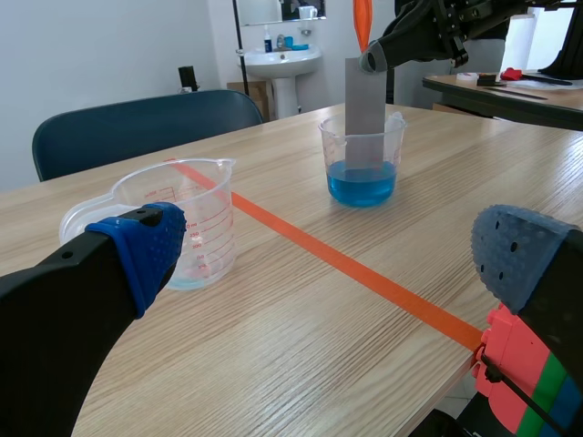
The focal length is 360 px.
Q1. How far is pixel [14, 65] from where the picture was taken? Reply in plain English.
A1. Approximately 1.457 metres.

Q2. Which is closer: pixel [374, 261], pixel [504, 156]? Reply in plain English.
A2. Pixel [374, 261] sits closer.

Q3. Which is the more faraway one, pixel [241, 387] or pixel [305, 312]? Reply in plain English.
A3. It would be pixel [305, 312].

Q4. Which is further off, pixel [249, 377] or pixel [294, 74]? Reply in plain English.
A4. I think pixel [294, 74].

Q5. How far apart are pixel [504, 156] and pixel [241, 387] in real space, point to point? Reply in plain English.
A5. Somewhere around 0.492 metres.

